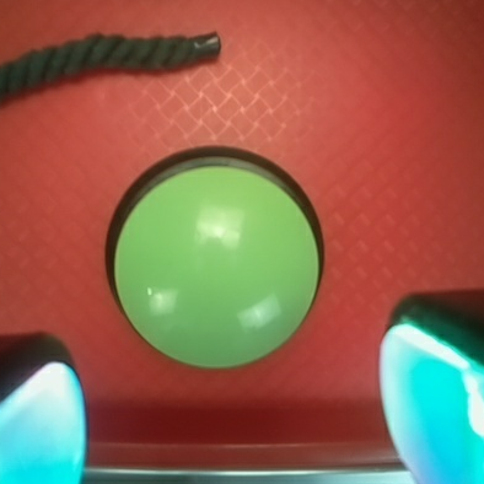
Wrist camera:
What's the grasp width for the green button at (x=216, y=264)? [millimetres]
I'd say 71 millimetres.

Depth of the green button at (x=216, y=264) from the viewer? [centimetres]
I'd estimate 13.8 centimetres.

